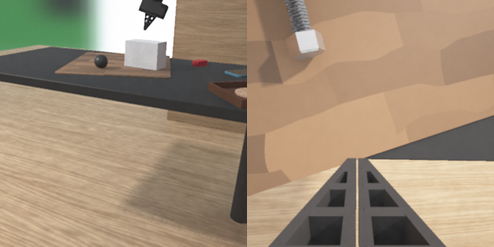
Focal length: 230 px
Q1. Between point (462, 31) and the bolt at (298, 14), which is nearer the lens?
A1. The bolt at (298, 14)

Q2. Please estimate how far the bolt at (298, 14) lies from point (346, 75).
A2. 0.063 m

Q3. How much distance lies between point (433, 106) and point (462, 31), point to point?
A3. 0.088 m

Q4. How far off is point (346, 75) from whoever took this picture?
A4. 0.204 m

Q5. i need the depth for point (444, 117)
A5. 0.241 m

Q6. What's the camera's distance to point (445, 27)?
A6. 0.237 m

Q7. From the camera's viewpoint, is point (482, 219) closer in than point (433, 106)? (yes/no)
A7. No

